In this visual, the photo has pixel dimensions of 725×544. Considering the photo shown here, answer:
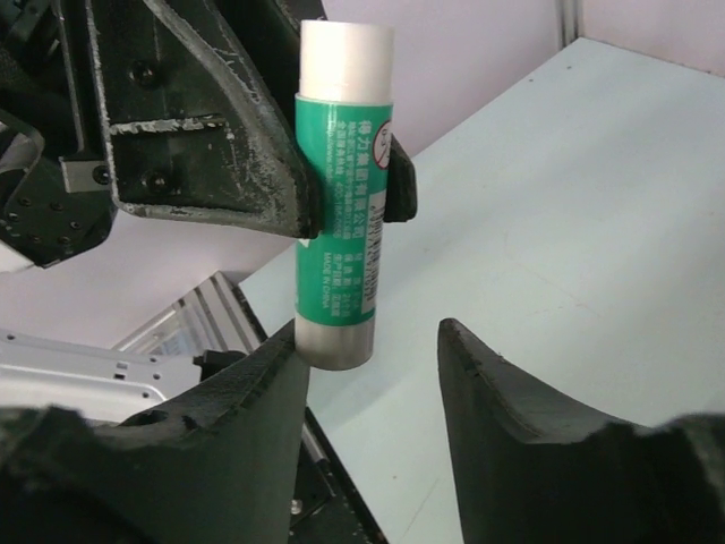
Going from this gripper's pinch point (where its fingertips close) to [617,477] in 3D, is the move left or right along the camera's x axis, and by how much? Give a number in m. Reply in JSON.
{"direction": "right", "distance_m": 0.022}

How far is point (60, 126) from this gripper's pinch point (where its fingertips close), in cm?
17.6

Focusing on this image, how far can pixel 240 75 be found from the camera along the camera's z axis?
0.10 metres

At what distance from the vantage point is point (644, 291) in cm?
50.3

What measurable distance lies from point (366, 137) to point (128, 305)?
725mm

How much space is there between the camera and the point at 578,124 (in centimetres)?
69.1

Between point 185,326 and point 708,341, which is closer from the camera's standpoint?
point 708,341

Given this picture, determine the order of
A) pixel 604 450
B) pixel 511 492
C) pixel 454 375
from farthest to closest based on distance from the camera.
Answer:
pixel 454 375, pixel 511 492, pixel 604 450

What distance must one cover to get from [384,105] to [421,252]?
21.88 inches

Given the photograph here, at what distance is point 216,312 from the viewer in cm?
71.2

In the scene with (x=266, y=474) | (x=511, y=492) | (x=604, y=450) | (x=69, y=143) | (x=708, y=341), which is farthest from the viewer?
(x=708, y=341)

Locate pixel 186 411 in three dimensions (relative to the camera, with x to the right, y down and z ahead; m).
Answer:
(-0.028, 0.022, 0.079)

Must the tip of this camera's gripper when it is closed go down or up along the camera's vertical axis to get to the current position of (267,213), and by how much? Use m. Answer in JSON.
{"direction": "up", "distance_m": 0.030}

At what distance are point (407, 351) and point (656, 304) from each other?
26.7cm

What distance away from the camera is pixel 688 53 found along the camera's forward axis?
0.70 meters

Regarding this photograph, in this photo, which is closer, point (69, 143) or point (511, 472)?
point (511, 472)

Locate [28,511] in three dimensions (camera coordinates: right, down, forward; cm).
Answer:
(-2.4, 1.7, 3.5)

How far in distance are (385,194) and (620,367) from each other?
44.9cm

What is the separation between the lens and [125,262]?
689 millimetres

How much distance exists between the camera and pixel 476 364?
0.10m

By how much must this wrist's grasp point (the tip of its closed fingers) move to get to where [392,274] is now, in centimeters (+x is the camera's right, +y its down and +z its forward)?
(3.6, -1.4, 48.9)

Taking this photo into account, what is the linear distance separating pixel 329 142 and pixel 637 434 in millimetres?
71

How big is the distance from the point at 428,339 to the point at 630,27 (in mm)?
611

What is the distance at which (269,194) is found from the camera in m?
0.10

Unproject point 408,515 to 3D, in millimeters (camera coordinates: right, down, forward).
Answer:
(43, 229, 455)

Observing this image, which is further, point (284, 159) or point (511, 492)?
point (284, 159)

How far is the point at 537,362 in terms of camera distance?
499 mm
